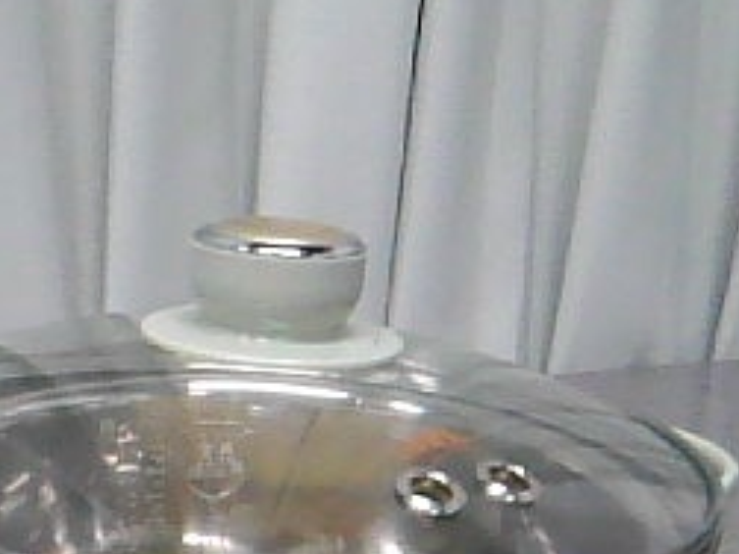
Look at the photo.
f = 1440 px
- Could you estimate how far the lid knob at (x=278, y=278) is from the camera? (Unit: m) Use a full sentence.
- From where the picture was taken, the lid knob at (x=278, y=278) is about 0.360 m away.
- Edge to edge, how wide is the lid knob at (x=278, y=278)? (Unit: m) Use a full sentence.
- The lid knob at (x=278, y=278) is roughly 0.043 m across.
